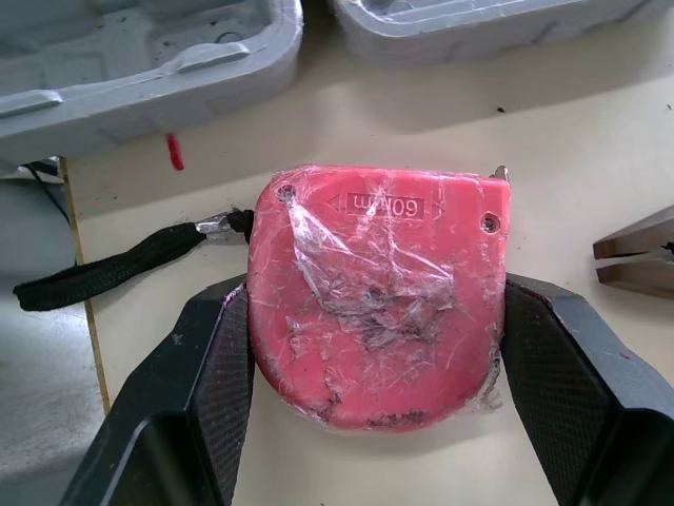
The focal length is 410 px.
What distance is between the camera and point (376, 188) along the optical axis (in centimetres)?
9.2

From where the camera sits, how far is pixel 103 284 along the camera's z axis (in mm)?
101

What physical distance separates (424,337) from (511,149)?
0.06 m

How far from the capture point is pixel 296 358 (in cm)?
8.7

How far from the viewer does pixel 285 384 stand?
87 mm

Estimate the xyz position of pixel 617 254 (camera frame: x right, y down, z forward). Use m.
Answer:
(0.069, 0.000, 0.102)

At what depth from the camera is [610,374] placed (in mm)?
60

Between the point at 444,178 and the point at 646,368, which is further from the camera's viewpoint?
the point at 444,178

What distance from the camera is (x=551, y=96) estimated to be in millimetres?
112

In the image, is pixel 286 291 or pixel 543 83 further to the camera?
pixel 543 83

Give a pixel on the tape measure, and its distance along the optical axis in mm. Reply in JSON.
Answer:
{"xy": [378, 286], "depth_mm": 88}

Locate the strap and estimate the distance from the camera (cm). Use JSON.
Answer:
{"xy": [104, 268], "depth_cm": 10.2}

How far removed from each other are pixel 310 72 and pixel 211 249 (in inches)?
2.15

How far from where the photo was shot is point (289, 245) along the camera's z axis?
0.09 metres

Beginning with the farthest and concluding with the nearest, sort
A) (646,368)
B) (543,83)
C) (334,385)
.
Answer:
(543,83)
(334,385)
(646,368)

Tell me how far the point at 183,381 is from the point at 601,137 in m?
0.12

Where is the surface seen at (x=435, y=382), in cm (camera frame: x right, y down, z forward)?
(2.0, 2.7, 8.6)

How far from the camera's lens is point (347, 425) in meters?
0.09

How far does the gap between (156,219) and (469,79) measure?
91 millimetres
